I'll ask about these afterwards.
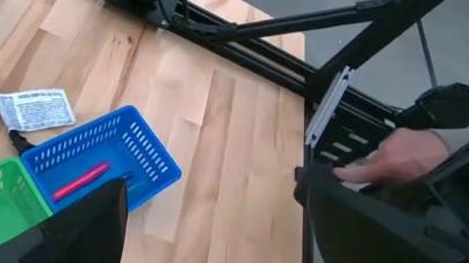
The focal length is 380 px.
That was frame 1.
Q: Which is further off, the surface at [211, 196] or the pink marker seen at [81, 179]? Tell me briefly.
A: The surface at [211, 196], by depth.
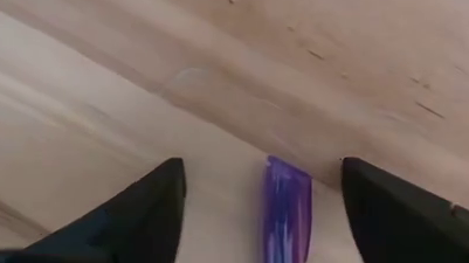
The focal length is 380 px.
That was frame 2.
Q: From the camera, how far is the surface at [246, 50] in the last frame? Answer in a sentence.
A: Its depth is about 105 millimetres.
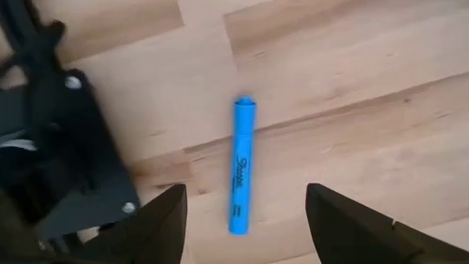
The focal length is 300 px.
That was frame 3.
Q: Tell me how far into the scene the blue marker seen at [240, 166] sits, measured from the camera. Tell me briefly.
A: Depth: 254 millimetres.
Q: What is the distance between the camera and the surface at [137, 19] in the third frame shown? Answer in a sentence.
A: I'd estimate 231 millimetres.
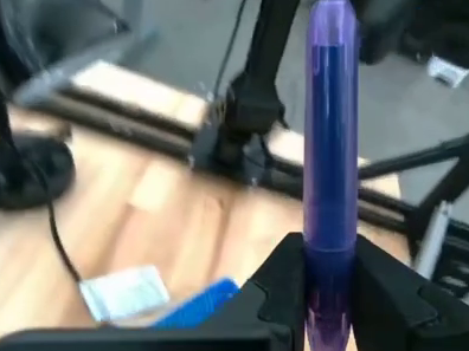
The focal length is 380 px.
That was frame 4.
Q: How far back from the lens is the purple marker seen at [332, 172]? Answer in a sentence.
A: That's 78 millimetres.
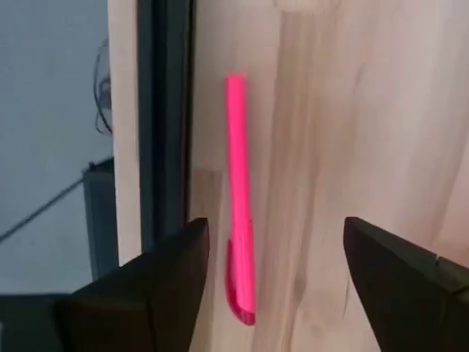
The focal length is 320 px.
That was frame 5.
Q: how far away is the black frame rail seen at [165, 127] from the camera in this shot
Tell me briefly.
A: Estimated at 143 millimetres.
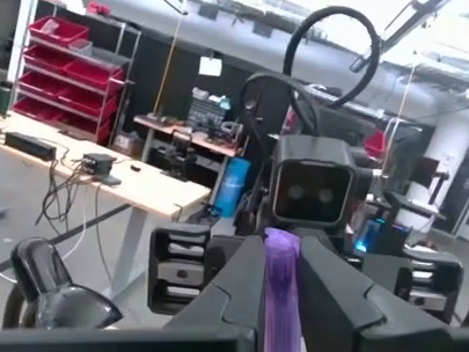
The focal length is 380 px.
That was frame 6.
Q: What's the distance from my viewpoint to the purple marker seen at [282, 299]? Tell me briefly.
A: About 100 millimetres from the camera.
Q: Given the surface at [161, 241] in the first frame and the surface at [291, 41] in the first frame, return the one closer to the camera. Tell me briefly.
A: Closer: the surface at [161, 241] in the first frame
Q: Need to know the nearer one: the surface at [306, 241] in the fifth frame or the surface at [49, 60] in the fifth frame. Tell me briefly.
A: Going with the surface at [306, 241] in the fifth frame.
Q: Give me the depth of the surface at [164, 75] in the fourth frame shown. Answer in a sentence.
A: Its depth is about 2373 millimetres.
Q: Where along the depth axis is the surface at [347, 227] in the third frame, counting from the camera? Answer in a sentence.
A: Its depth is about 78 millimetres.
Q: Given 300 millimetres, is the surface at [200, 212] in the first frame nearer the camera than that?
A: No
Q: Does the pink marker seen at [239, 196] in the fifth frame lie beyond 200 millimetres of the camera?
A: No
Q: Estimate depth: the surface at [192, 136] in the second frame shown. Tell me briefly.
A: 109 millimetres or so.
